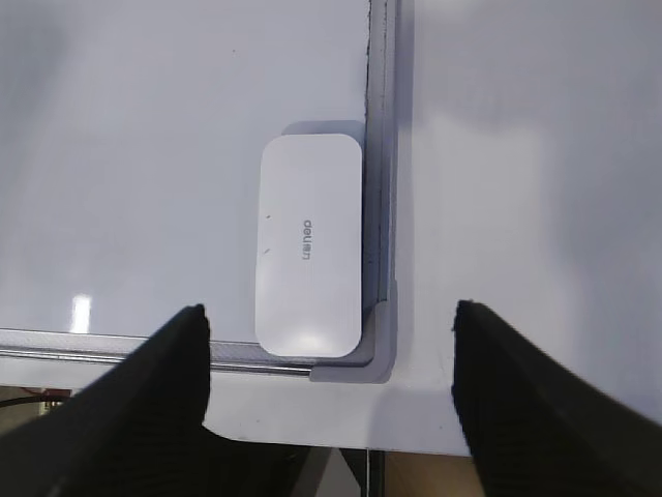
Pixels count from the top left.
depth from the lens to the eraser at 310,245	29.1 cm
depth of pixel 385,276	30.9 cm
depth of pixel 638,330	30.1 cm
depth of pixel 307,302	28.7 cm
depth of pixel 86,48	36.7 cm
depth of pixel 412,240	32.5 cm
